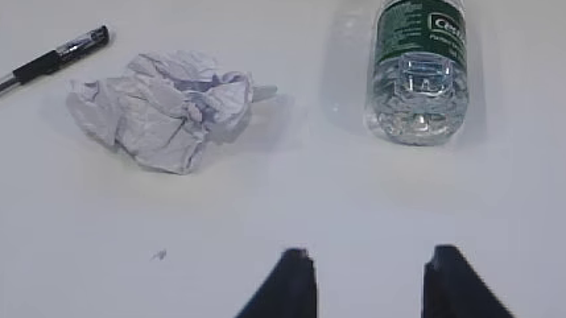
Hey, can you tell whether the paper near column 173, row 106 is left or right of the gripper in this picture?
Left.
The paper near column 173, row 106: which way does the bottle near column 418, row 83 have to move to get there, right or left?
Left.
